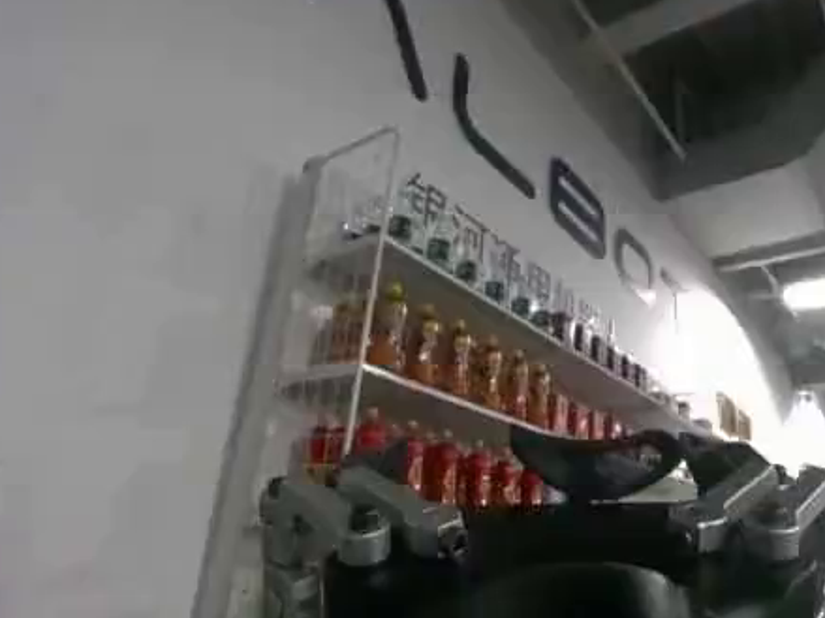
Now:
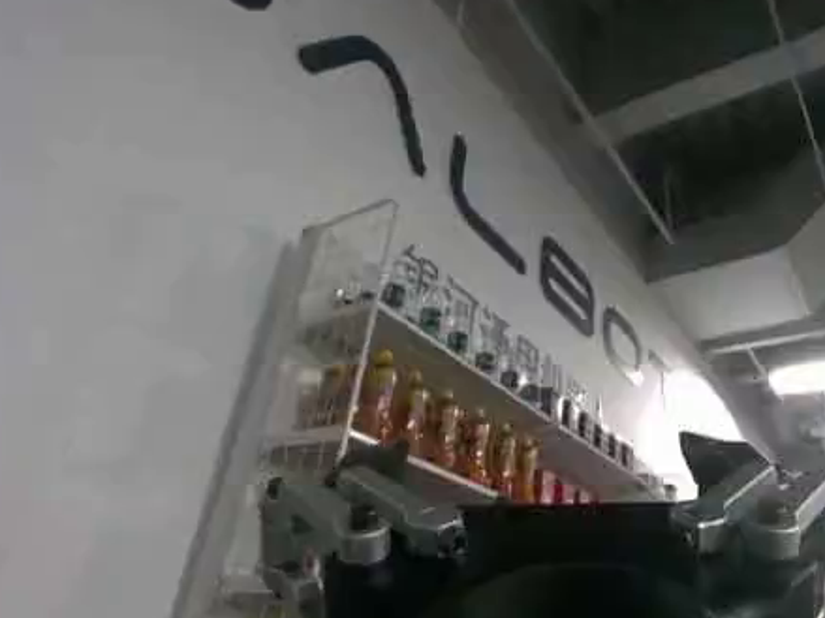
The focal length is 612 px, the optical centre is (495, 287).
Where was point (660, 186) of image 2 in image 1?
[672, 101]
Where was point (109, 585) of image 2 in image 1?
[143, 518]
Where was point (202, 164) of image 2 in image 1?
[194, 99]
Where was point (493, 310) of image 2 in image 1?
[502, 236]
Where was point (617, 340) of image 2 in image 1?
[629, 262]
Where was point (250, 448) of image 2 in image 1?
[267, 386]
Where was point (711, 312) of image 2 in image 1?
[725, 229]
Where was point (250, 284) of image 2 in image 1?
[255, 222]
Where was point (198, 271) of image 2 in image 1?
[200, 211]
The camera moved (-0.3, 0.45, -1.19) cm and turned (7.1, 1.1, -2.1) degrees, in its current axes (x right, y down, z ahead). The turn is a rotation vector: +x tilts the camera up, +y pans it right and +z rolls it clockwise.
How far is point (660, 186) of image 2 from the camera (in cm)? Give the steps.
Same point in image 1: (672, 101)
Lens distortion: small
Without the rotation = (672, 101) rotated by (-7.1, -1.1, 2.1) degrees = (660, 188)
Shift in y = 188 - 186 = 2 px, too small to triangulate
Depth ≈ 218.9 cm
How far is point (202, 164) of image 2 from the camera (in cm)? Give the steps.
Same point in image 1: (194, 99)
Lens distortion: small
Without the rotation = (194, 99) rotated by (-7.1, -1.1, 2.1) degrees = (194, 167)
Shift in x = 194 - 202 = -8 px, too small to triangulate
Depth ≈ 72.1 cm
